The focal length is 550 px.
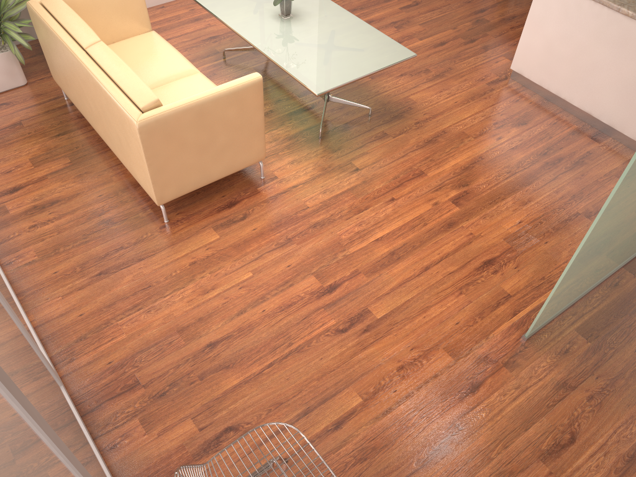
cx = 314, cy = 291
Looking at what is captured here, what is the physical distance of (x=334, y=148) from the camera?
4259 mm

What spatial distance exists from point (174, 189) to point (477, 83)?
9.75 feet

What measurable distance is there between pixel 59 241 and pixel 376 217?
211 cm

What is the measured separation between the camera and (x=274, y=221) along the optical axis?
3749 millimetres

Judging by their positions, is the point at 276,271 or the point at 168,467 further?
the point at 276,271

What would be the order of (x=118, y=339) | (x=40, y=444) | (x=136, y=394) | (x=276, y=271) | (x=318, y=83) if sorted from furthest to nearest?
1. (x=318, y=83)
2. (x=276, y=271)
3. (x=118, y=339)
4. (x=136, y=394)
5. (x=40, y=444)

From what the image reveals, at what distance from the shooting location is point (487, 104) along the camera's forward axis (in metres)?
4.70

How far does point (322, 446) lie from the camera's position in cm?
277

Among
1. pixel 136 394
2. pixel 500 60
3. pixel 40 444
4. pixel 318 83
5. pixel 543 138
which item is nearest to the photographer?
pixel 40 444

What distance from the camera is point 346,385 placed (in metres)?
2.99

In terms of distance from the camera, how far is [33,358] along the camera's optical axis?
217 cm

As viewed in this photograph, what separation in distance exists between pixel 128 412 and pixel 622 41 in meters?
4.23

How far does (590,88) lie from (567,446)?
3.03m

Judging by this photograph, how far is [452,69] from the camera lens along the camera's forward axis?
503cm

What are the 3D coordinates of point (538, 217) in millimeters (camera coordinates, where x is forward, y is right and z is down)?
(3852, 1576, -525)

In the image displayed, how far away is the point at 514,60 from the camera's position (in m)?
4.82

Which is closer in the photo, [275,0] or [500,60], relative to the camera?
[275,0]

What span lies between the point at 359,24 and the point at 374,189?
1421 mm

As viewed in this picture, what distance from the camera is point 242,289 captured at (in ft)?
11.1

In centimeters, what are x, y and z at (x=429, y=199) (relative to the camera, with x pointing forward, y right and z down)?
(394, 83, -67)

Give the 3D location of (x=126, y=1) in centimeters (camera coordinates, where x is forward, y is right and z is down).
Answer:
(426, -146, -225)

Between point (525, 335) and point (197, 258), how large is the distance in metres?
2.06

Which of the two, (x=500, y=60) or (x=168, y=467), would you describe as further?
(x=500, y=60)
